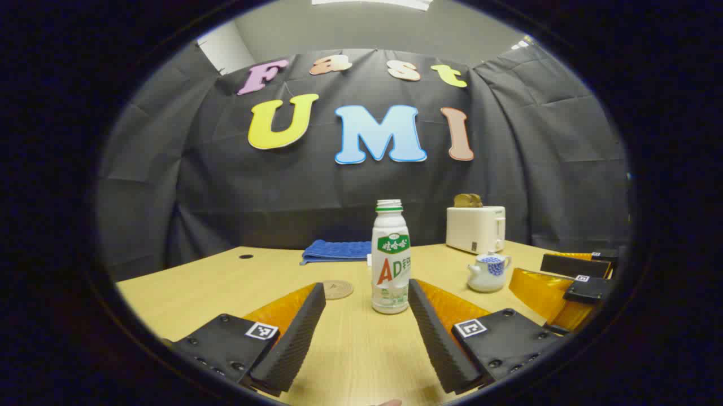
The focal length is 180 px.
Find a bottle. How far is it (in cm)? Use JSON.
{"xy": [390, 233], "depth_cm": 24.5}
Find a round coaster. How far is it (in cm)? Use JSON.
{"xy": [337, 288], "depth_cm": 37.0}
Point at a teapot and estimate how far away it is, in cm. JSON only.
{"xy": [486, 281], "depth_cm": 25.6}
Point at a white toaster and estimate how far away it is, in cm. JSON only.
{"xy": [475, 223], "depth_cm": 50.1}
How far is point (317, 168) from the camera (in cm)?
69.2
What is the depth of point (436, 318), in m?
0.08
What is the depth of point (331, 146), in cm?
69.5
